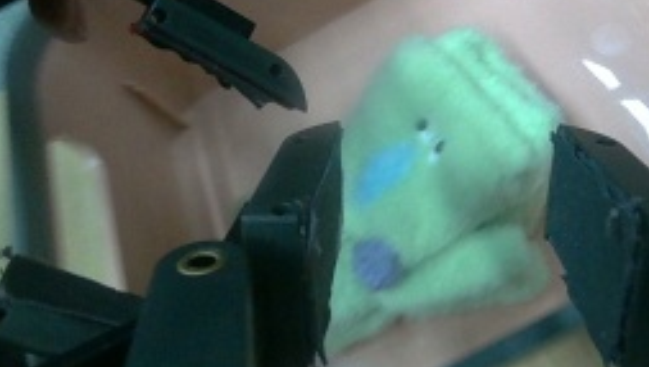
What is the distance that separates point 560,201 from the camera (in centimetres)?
9.8

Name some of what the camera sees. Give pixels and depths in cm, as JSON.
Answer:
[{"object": "gloves", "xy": [427, 186], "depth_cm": 17.3}]

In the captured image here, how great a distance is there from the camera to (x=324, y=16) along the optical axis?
0.265 metres

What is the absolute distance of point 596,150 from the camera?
3.44 inches

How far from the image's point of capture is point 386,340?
0.675 ft

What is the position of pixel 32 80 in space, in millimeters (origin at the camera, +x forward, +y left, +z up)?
(211, 104, 37)

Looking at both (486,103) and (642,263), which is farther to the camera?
(486,103)

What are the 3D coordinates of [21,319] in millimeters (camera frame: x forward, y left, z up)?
(104, 51, -23)

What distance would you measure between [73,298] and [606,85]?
19.2 centimetres

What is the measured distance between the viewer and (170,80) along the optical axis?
0.874 ft

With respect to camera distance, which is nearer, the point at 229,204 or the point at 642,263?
the point at 642,263

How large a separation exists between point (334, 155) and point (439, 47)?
0.348 feet

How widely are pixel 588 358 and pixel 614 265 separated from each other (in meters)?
0.123

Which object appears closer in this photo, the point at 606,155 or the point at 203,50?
the point at 606,155

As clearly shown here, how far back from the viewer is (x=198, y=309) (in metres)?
0.065

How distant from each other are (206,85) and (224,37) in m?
0.161

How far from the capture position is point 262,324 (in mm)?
78

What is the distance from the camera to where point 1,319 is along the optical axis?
103 mm
